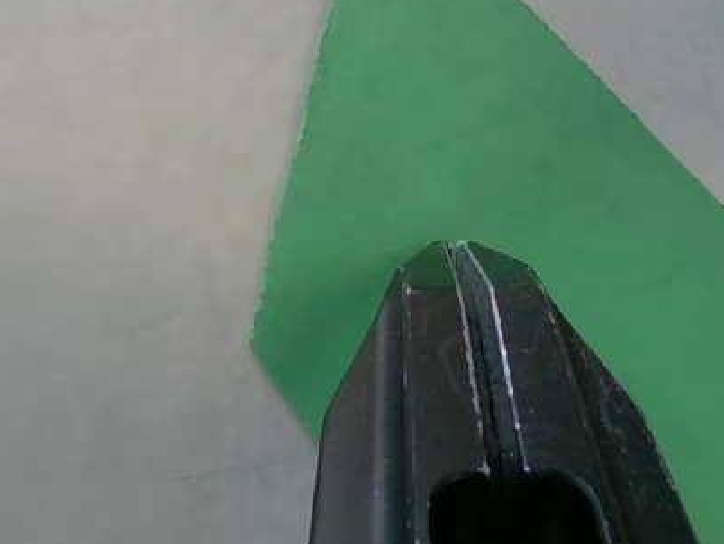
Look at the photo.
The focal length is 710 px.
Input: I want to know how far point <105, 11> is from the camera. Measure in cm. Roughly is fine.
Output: 11 centimetres.
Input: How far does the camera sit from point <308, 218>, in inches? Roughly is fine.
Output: 4 inches.
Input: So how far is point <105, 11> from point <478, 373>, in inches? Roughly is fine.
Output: 3 inches.
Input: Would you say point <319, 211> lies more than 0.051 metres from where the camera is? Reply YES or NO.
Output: YES.
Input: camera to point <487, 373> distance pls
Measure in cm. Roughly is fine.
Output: 7 centimetres.
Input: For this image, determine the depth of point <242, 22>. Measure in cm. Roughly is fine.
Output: 11 centimetres.
